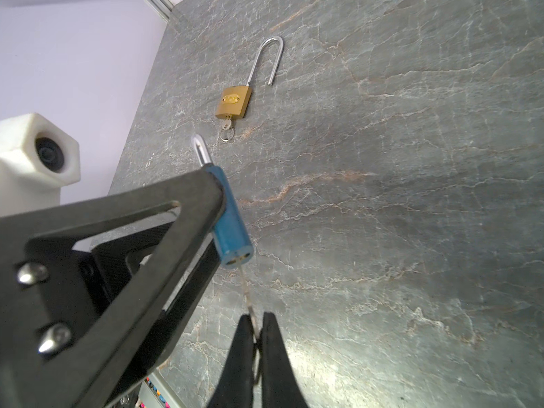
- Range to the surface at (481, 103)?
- 19.8 cm.
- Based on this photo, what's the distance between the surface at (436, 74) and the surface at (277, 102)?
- 17.4 cm.
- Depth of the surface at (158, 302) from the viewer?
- 7.4 cm.
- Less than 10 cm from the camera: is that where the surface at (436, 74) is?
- No.
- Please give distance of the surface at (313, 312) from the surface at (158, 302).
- 18.6 cm.
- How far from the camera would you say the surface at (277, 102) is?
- 31.5 cm.
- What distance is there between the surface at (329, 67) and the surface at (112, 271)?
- 29.7 cm.
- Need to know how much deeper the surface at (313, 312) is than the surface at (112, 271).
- 11.1 cm.
